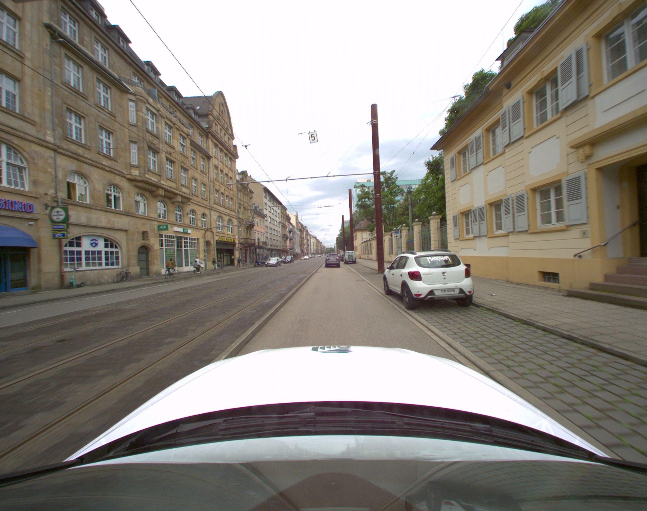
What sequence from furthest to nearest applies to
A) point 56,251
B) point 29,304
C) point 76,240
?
point 76,240
point 56,251
point 29,304

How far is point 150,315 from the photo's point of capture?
6232 mm

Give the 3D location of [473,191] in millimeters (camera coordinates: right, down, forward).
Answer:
(6934, -2944, 11517)

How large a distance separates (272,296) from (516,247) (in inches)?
353

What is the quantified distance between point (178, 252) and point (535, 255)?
30375 millimetres

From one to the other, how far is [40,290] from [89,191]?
23.6ft

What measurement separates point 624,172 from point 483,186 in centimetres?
477

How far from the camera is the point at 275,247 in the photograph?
232 feet

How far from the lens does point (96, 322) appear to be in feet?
19.0

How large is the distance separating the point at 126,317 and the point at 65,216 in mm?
13265

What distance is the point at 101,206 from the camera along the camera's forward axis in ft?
57.4

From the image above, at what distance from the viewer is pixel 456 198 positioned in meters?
13.1

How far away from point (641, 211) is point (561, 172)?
1.98m

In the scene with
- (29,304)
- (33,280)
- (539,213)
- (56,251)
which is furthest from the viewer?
(56,251)

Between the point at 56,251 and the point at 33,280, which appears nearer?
the point at 33,280

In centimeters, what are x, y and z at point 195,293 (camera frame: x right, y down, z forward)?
(-554, 163, 1013)

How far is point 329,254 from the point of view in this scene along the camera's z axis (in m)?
28.9

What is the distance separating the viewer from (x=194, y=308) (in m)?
7.05

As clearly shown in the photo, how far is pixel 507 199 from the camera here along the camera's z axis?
9.04 metres

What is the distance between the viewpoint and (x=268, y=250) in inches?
2459

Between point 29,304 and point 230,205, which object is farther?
point 230,205

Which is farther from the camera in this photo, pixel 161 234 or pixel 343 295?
pixel 161 234

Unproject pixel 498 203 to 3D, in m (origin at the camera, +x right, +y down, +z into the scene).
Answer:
(7.37, -2.15, 10.47)
